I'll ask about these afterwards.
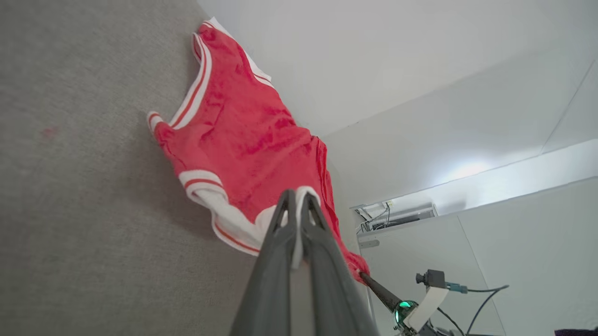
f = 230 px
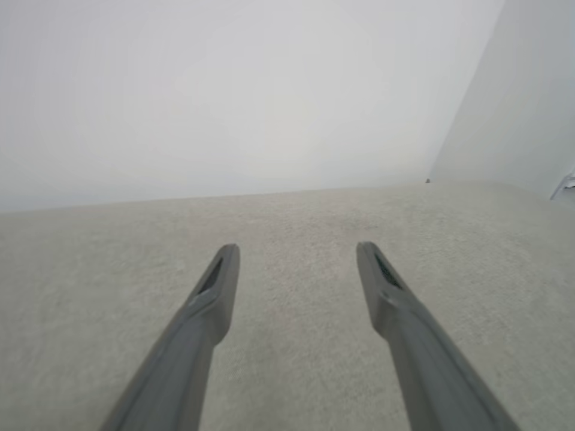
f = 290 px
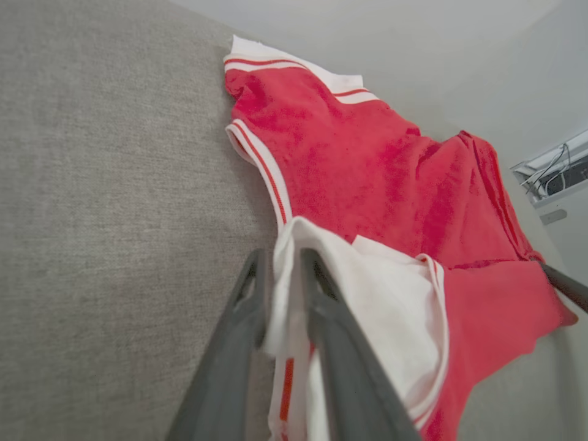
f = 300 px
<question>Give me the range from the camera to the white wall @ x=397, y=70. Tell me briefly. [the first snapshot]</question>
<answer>Roughly 26.7 inches from the viewpoint.</answer>
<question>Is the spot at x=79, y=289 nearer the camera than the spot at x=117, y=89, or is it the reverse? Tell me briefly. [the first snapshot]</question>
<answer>the spot at x=79, y=289</answer>
